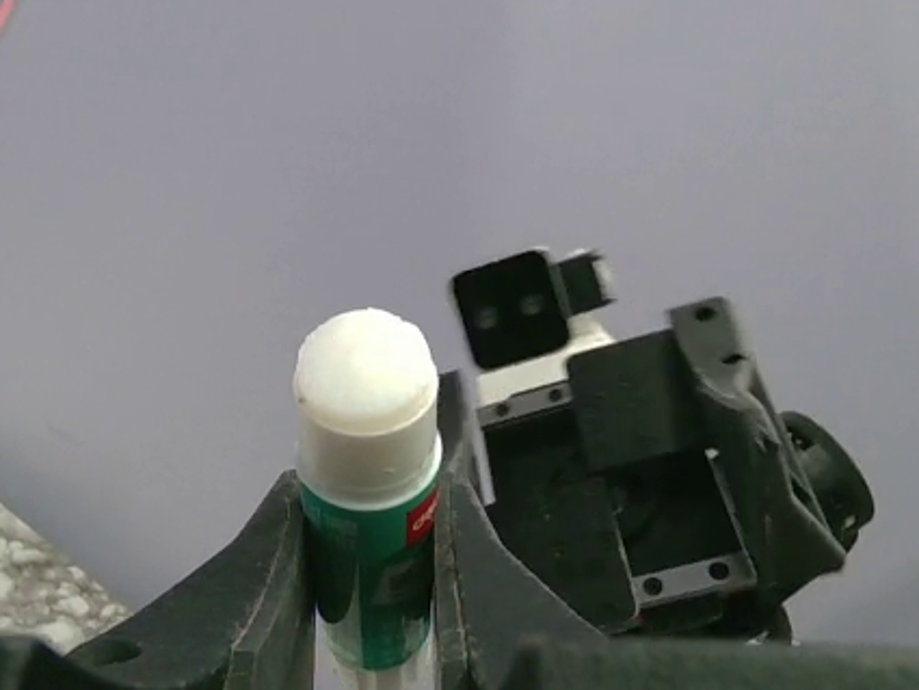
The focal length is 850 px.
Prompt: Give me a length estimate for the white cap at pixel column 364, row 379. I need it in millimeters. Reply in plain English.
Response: Judging from the image, the white cap at pixel column 364, row 379 is about 25 millimeters long.

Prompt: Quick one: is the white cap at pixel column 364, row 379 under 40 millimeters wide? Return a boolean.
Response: true

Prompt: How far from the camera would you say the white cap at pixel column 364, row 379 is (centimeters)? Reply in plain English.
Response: In this image, the depth of the white cap at pixel column 364, row 379 is roughly 10.2 centimeters.

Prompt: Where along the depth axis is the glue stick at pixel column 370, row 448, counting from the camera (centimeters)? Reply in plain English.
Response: From the lens, the glue stick at pixel column 370, row 448 is about 10.3 centimeters away.

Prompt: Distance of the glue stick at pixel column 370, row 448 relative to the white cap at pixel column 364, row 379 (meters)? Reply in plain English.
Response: distance from the white cap at pixel column 364, row 379 to the glue stick at pixel column 370, row 448 is roughly 0.008 meters

